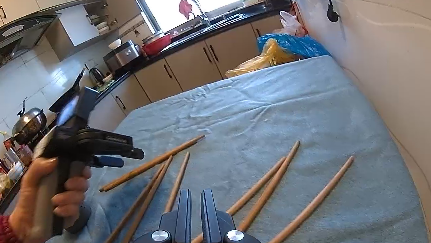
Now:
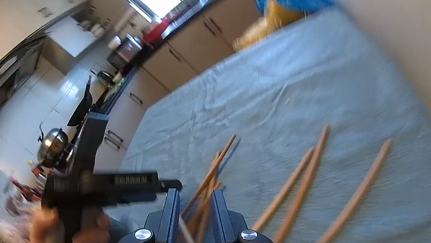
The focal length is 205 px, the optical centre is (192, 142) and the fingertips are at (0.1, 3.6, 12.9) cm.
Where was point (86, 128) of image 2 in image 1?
[84, 95]
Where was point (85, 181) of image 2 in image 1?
[84, 133]
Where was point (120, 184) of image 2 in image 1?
[109, 140]
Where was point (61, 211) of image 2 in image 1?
[59, 159]
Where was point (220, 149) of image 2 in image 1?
[197, 150]
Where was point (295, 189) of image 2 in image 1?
[264, 187]
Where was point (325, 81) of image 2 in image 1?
[304, 108]
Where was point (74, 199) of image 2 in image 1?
[69, 150]
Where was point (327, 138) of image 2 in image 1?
[297, 150]
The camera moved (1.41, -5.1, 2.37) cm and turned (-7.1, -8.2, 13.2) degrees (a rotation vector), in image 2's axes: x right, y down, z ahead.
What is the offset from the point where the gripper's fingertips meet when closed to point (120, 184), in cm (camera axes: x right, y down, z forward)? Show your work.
Match in image 1: (109, 140)
Lens distortion: small
Without the rotation = (109, 140) rotated by (7.1, 8.2, -13.2) degrees = (140, 130)
Parallax in y = 130 - 184 = -54 px
Pixels from centre = 130 - 142 = -12 px
Depth = (focal length * move down - pixels from centre * move ahead) / parallax = (205 * (-5.1) - (-12) * 2.37) / (-54) = (-1045.5 - (-28.44)) / (-54) = -1017.06 / (-54) = 18.8 cm
Right of the camera ≈ -7.0 cm
Down from the camera ≈ 4.2 cm
From the fingertips = (right, down, depth) - fingertips = (-7.0, 4.2, 18.8) - (0.1, 3.6, 12.9) = (-7.1, 0.6, 5.9) cm
Between the fingers? no
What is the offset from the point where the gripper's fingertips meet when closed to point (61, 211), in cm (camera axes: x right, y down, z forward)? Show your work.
Match in image 1: (59, 159)
Lens distortion: too large to triangulate
Depth by eye ≈ 17.2 cm
Right of the camera ≈ -13.6 cm
Down from the camera ≈ 7.2 cm
From the fingertips = (right, down, depth) - fingertips = (-13.6, 7.2, 17.2) - (0.1, 3.6, 12.9) = (-13.7, 3.6, 4.3) cm
Between the fingers? no
